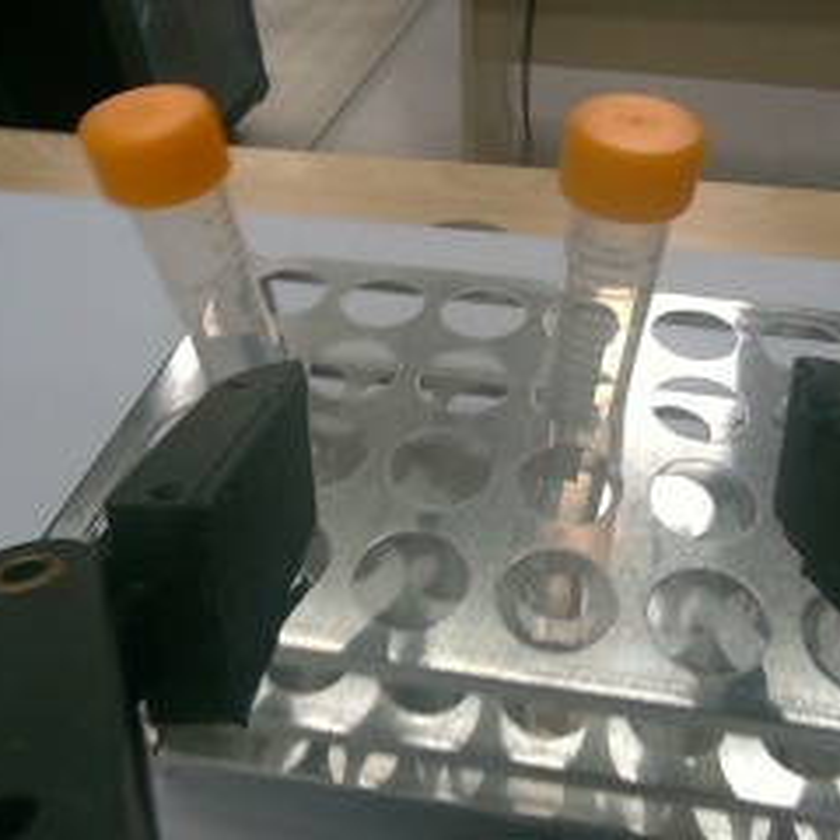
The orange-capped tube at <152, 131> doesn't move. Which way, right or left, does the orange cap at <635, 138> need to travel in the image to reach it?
left
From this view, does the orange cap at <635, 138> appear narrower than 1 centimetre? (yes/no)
no
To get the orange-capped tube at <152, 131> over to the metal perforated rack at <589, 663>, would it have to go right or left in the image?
right
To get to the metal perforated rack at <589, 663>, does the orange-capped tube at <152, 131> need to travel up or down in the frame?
down
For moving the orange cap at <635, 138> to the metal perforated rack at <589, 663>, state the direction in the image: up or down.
down
